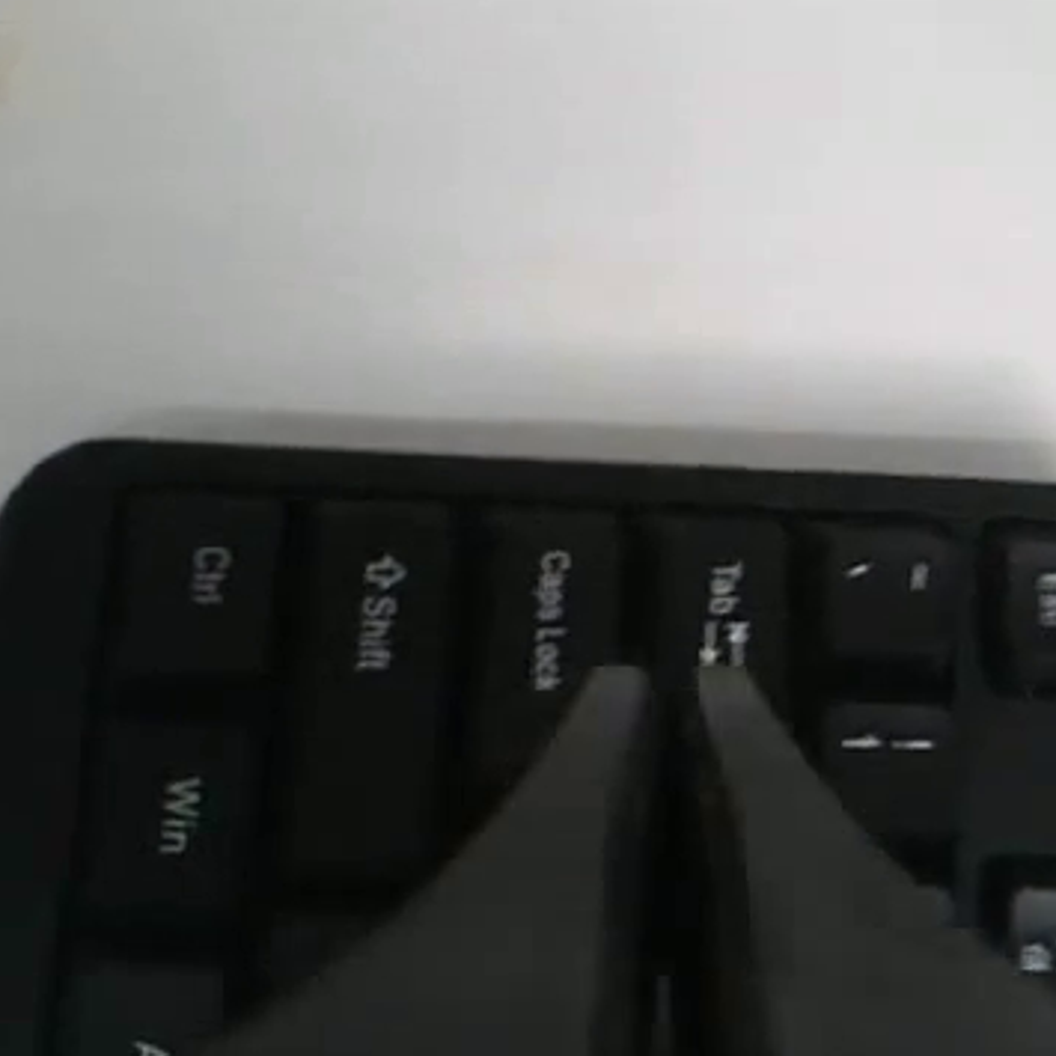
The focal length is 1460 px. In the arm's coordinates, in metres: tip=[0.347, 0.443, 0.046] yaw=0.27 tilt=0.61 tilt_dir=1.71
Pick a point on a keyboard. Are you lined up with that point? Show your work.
Keyboard: pixel (257, 676)
Going straight down, the gripper lands at: (605, 835)
Offset right in the image ≈ -0.039 m
Offset up in the image ≈ 0.016 m
Image right, in the arm's axes = (cos(yaw), sin(yaw)) = (cos(0.27), sin(0.27)) = (0.964, 0.267)
Image up, in the arm's axes = (-sin(yaw), cos(yaw)) = (-0.267, 0.964)
Move = offset right × image right + offset up × image up = -0.039 × (0.964, 0.267) + 0.016 × (-0.267, 0.964) = (-0.042, 0.005) m
New position = tip + move = (0.347, 0.443) + (-0.042, 0.005) = (0.305, 0.448) m
Length of the move = √((-0.042)² + 0.005²) = 0.042 m
Lined up (within 0.02 m)? 0.042 ≥ 0.02, so no
